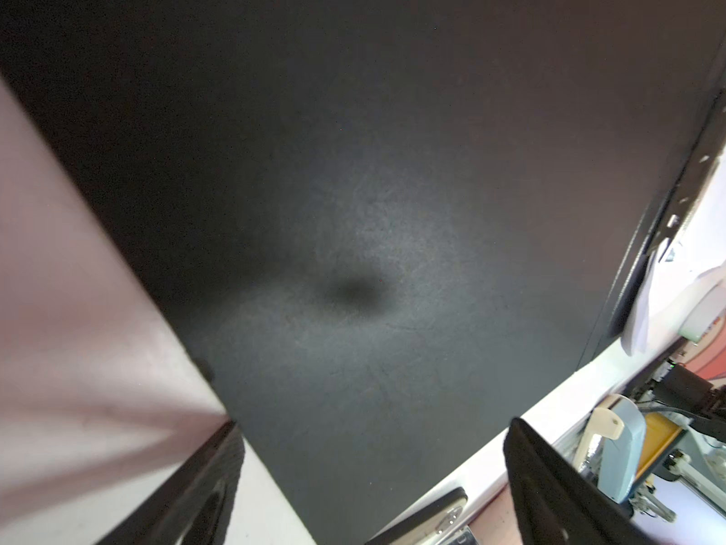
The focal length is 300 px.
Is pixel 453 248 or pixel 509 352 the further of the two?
pixel 509 352

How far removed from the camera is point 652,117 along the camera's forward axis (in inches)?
5.01

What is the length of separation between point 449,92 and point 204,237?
0.215ft

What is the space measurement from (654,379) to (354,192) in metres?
0.673

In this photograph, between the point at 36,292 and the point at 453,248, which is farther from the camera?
the point at 453,248

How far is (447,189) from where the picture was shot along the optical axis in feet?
0.293

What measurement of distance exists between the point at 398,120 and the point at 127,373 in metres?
0.083

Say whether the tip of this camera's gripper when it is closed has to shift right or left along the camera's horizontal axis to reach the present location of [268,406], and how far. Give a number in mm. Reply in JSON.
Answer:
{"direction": "left", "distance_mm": 30}

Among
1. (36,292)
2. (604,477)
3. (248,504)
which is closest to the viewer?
(36,292)

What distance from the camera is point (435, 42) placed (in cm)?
6.7

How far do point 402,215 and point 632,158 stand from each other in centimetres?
12.6

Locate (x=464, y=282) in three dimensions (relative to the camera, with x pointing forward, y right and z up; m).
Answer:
(0.115, 0.039, -0.003)

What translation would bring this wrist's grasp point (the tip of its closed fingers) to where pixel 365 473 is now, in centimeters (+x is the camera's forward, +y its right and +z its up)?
(5.5, 0.0, -4.2)

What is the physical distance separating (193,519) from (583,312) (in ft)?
0.739

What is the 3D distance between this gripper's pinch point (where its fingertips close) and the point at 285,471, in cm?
4.3

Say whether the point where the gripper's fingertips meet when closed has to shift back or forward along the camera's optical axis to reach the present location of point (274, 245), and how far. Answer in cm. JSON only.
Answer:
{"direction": "back", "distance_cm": 2.3}

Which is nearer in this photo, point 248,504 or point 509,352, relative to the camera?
point 248,504

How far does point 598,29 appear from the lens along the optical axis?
89 mm

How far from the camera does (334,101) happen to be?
2.48 inches

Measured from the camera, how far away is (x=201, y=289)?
0.225 ft

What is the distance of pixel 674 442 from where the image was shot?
759mm

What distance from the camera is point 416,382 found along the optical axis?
0.439 ft

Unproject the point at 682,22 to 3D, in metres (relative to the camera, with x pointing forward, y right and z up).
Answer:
(0.107, 0.117, 0.086)

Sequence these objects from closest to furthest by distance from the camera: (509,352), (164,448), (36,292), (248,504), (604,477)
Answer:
(36,292)
(164,448)
(248,504)
(509,352)
(604,477)

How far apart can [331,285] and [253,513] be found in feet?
0.320

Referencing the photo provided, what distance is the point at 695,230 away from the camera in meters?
0.250

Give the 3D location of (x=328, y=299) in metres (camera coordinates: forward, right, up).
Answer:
(0.088, -0.010, -0.007)
